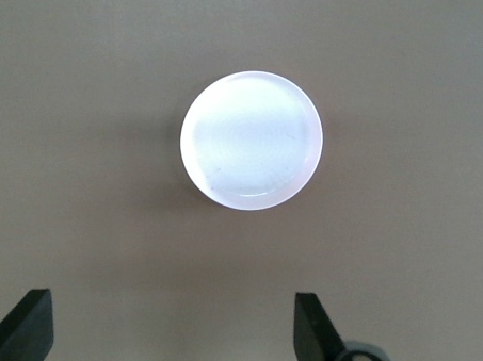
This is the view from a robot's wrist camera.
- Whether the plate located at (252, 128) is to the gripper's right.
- Yes
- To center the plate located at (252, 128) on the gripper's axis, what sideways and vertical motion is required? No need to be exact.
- The alignment correction needed for the plate located at (252, 128) in the gripper frame is 8 cm right and 5 cm up.
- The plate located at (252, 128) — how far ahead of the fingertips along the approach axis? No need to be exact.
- In the pointing direction, the distance still to close between the jaws and the plate located at (252, 128) is 39 cm.
